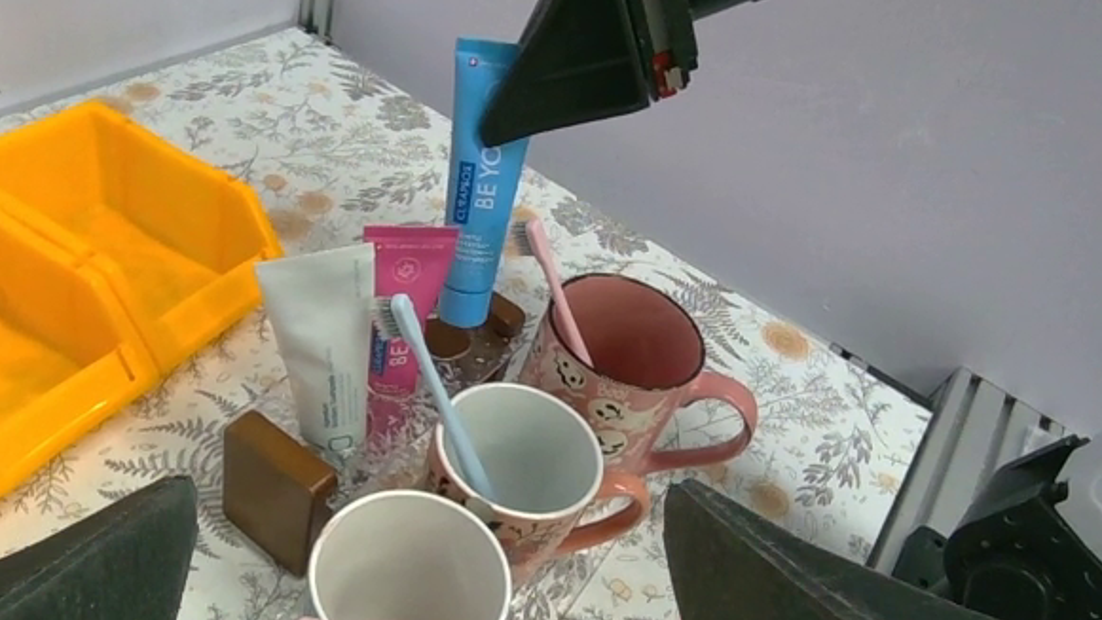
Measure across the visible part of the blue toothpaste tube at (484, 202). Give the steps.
Actual size ≈ 14.8 cm
Opposite edges: (476, 324), (495, 42)
Size in the image = √((495 - 476)² + (324 - 42)²) = 283 px
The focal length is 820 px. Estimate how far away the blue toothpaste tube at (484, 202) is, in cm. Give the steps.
Depth = focal length · actual size / size in the image = 820 · 14.8 / 283 = 42.9 cm
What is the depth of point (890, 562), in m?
0.53
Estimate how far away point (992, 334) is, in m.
0.67
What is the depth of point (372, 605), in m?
0.38
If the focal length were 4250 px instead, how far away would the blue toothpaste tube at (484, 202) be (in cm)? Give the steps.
Depth = focal length · actual size / size in the image = 4250 · 14.8 / 283 = 222.3 cm
